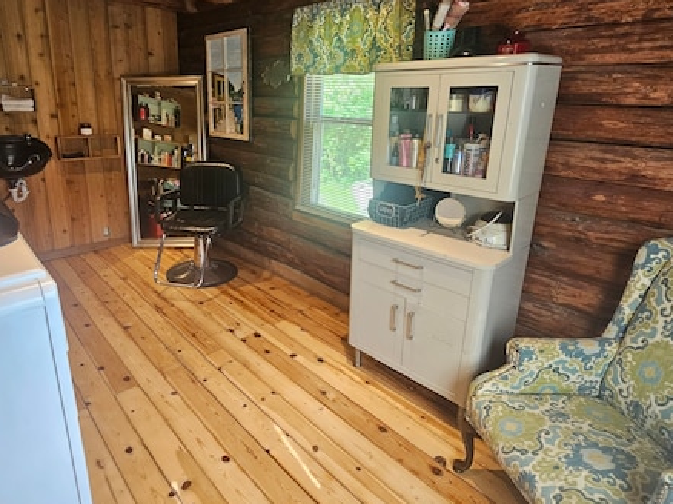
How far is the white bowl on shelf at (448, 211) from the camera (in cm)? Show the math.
Edges: (450, 196), (450, 229)
True size ≈ 15.9 cm
Apparent size = 229 - 196 = 33 px
Focal length ≈ 420 px
Depth = focal length * true size / apparent size = 420 * 15.9 / 33 = 202.4 cm
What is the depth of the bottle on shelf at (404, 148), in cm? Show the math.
Edges: (405, 132), (405, 167)
True size ≈ 17.3 cm
Apparent size = 167 - 132 = 35 px
Depth = focal length * true size / apparent size = 420 * 17.3 / 35 = 207.6 cm
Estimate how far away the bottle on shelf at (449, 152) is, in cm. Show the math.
Edges: (451, 135), (448, 173)
True size ≈ 17.0 cm
Apparent size = sqrt((451 - 448)^2 + (173 - 135)^2) = 38 px
Depth = focal length * true size / apparent size = 420 * 17.0 / 38 = 187.9 cm
